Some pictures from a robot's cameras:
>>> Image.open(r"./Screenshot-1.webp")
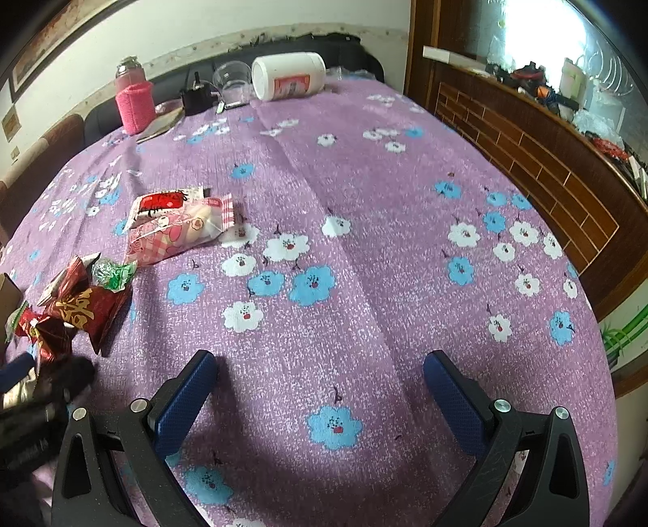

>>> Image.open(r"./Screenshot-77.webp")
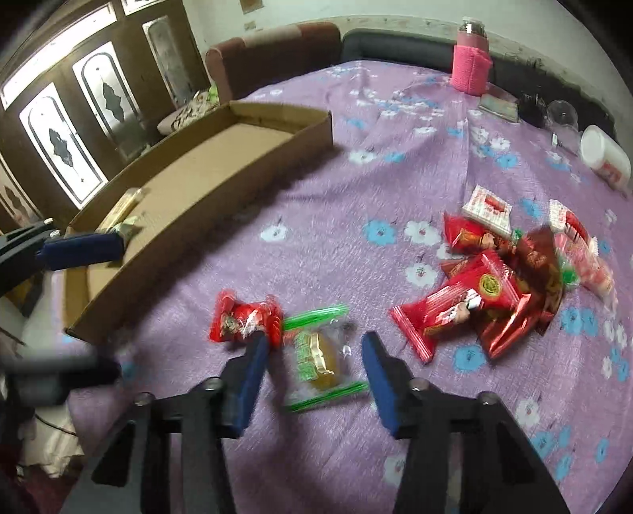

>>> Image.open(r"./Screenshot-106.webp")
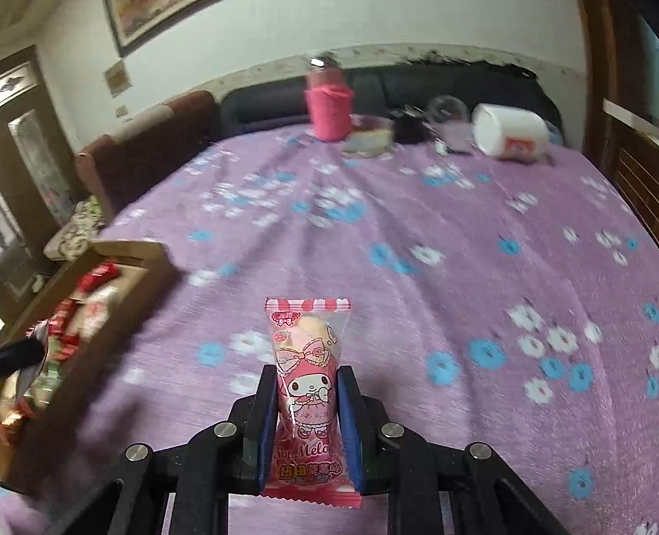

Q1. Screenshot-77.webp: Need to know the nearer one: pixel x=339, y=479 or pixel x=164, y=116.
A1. pixel x=339, y=479

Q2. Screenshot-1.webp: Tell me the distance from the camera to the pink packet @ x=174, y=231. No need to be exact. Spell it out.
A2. one hundred forty-two millimetres

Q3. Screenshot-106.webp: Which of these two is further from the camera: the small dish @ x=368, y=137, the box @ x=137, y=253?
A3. the small dish

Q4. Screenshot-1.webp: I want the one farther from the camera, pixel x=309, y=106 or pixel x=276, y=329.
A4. pixel x=309, y=106

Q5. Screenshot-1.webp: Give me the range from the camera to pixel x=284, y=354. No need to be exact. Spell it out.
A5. one hundred fifteen millimetres

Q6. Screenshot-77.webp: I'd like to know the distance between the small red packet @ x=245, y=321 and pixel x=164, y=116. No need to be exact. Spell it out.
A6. three thousand three hundred eighty-five millimetres

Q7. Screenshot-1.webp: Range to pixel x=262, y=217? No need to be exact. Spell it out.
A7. one hundred sixty-nine millimetres

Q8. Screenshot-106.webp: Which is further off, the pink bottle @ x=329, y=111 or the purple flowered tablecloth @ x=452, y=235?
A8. the pink bottle

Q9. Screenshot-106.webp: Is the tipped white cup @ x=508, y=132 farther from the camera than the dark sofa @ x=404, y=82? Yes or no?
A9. no

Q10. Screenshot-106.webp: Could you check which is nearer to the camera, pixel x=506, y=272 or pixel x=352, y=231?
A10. pixel x=506, y=272

